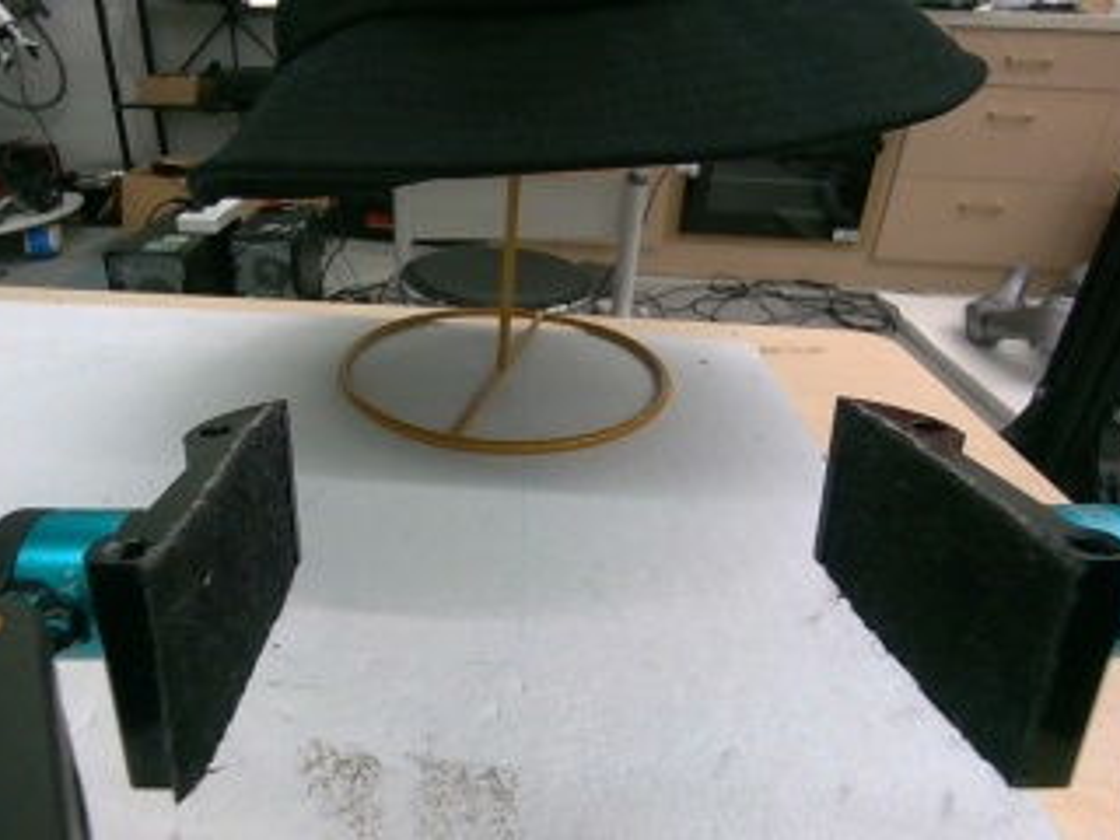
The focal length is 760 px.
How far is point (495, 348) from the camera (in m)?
0.397
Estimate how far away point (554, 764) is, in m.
0.178
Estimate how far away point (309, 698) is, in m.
0.192
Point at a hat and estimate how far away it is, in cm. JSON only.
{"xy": [579, 82], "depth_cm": 20.4}
